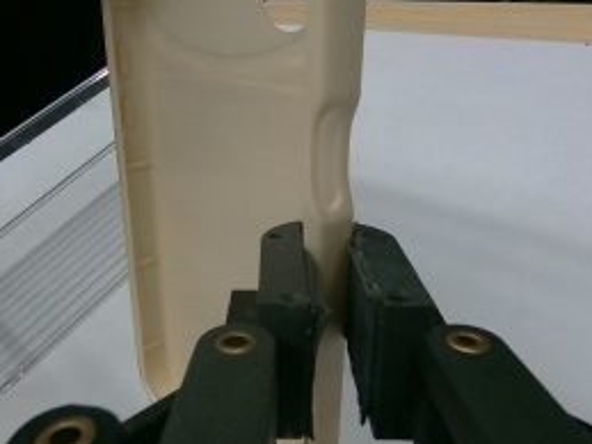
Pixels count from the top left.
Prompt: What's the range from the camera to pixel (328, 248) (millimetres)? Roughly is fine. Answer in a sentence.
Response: From the viewpoint of this photo, pixel (328, 248) is 96 mm away.

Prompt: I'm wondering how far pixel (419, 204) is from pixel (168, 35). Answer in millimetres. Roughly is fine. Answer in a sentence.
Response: The vector from pixel (168, 35) to pixel (419, 204) has a length of 159 mm.

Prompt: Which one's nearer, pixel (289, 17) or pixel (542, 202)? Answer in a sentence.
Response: Between pixel (542, 202) and pixel (289, 17), the nearer to the camera turns out to be pixel (542, 202).

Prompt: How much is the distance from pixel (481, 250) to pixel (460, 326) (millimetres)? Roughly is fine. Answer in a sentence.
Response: The Euclidean distance from pixel (481, 250) to pixel (460, 326) measures 172 mm.

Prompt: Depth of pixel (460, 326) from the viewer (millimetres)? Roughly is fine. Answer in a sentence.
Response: The range from the camera to pixel (460, 326) is 75 mm.

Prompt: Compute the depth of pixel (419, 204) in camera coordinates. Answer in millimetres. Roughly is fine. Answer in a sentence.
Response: In camera coordinates, pixel (419, 204) has a depth of 269 mm.

